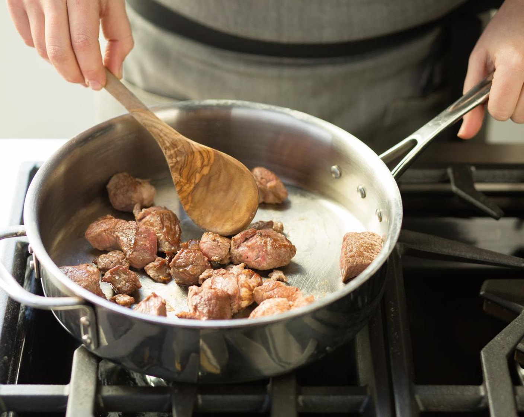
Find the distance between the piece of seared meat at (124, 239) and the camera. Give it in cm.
~67 centimeters

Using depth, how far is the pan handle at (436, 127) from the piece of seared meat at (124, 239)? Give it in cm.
~25 centimeters

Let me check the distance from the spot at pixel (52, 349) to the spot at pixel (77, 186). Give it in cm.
~14 centimeters

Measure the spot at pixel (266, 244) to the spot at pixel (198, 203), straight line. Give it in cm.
~7 centimeters

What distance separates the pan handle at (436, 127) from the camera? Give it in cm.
~67 centimeters

